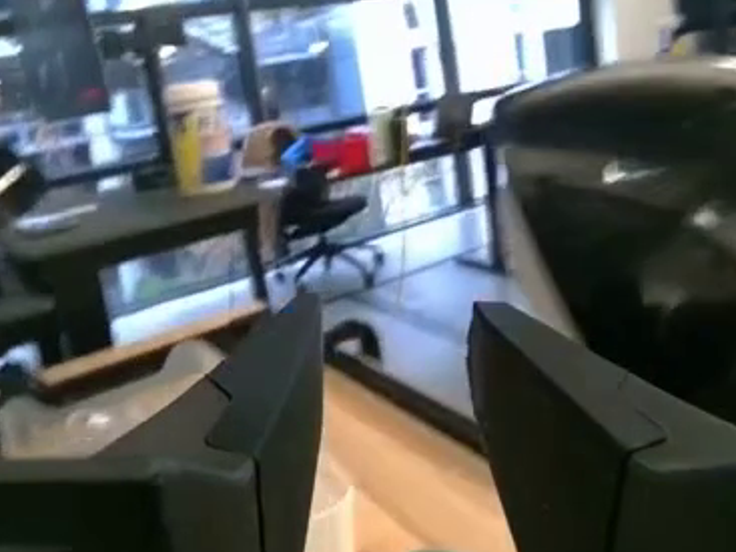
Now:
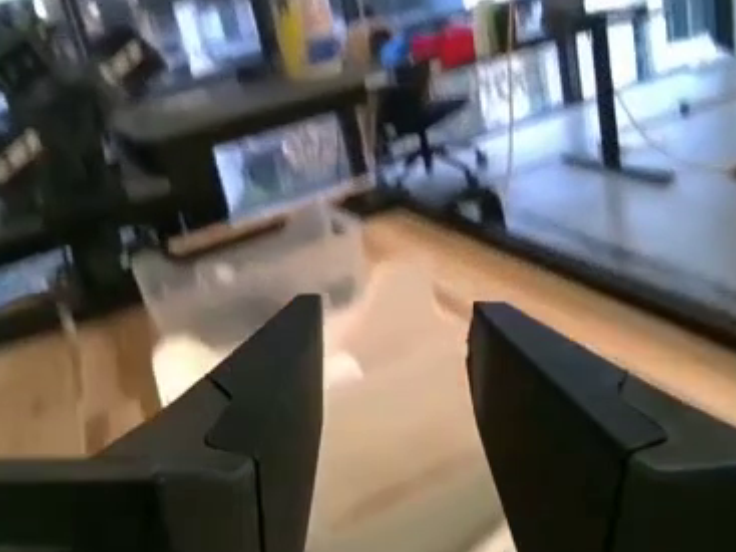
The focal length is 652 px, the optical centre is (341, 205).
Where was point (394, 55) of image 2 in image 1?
[294, 158]
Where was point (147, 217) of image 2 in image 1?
[24, 337]
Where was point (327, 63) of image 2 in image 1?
[222, 182]
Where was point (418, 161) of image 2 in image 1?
[317, 259]
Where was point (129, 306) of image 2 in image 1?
out of view
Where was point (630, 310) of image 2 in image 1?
[486, 465]
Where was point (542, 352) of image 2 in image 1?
on the gripper
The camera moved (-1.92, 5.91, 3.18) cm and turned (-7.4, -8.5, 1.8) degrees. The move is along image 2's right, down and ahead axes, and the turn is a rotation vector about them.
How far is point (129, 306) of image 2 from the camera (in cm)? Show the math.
In image 1: out of view, so can't triangulate
Depth by eye ≈ 73.2 cm
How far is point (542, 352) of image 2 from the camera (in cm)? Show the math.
In image 1: it moves with the camera, so can't triangulate
Depth by eye ≈ 8.1 cm
